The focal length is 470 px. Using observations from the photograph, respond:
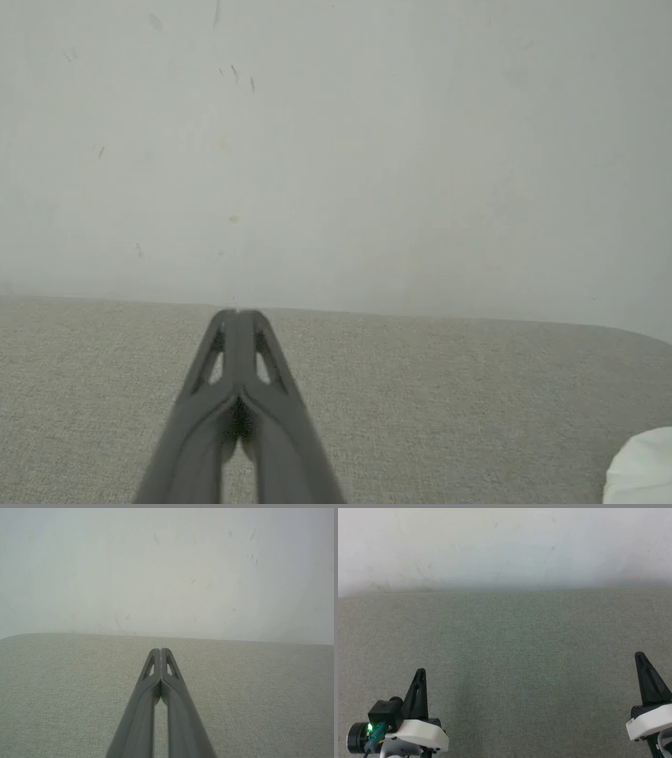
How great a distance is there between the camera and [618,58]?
0.507m

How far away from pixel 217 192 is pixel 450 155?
267 millimetres

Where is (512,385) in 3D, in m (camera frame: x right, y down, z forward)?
(0.122, 0.094, 0.354)

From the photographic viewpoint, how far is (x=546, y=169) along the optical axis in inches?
21.86

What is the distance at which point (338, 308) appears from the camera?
0.629 meters

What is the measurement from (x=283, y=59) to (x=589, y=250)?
41.5 centimetres

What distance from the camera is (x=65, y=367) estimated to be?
0.313m

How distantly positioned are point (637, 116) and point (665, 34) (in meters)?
0.078

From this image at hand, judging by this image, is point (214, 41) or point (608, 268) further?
point (608, 268)

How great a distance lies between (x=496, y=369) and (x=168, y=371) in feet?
0.795

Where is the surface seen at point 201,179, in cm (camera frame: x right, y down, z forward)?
(-16.1, -8.8, 54.2)

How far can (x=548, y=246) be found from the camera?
0.598 metres

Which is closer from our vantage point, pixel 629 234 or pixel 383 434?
pixel 383 434

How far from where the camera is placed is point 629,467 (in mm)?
285

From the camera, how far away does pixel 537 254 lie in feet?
1.977

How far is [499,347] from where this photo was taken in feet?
1.311

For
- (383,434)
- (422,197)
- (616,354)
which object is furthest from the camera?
(422,197)

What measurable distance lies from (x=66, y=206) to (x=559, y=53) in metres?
0.578

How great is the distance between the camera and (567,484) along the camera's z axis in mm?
276

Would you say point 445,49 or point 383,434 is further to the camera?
point 445,49

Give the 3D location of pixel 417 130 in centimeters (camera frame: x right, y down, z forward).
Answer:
(8.6, -13.1, 53.1)

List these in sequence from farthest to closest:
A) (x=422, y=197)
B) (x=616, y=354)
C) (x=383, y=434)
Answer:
(x=422, y=197) → (x=616, y=354) → (x=383, y=434)

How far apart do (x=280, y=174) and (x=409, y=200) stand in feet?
0.501
